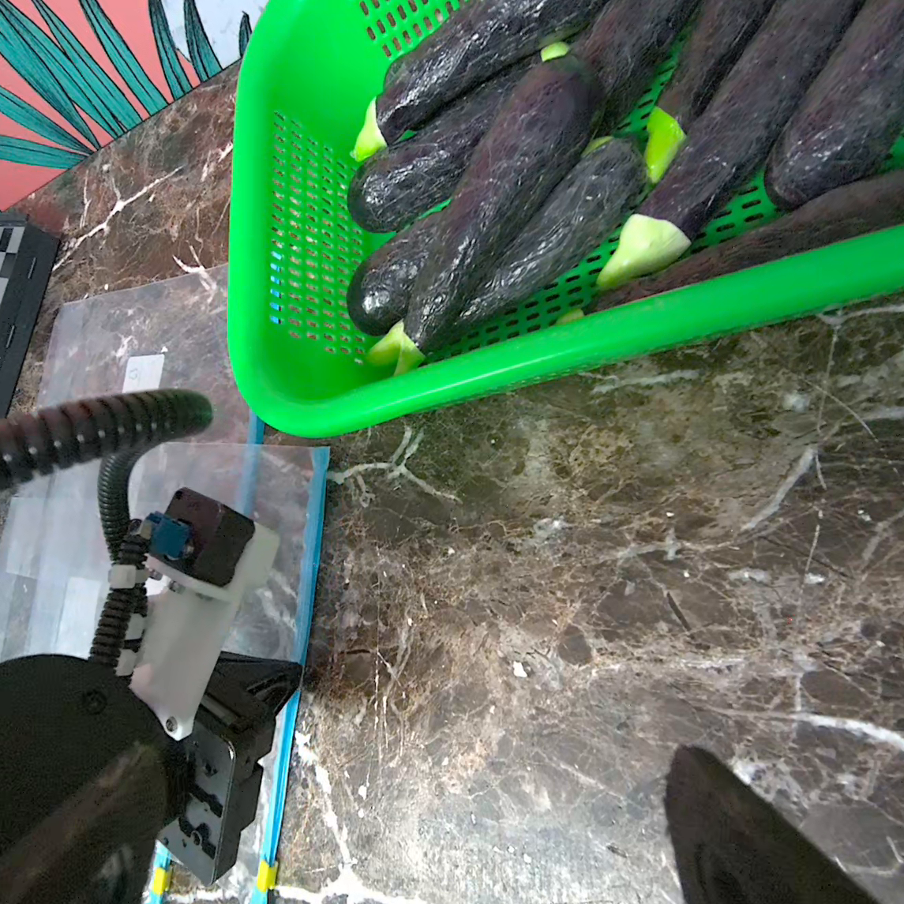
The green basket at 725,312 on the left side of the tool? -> No.
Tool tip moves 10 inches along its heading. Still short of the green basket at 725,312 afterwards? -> No.
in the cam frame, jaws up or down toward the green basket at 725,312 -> Go up to aim at the green basket at 725,312.
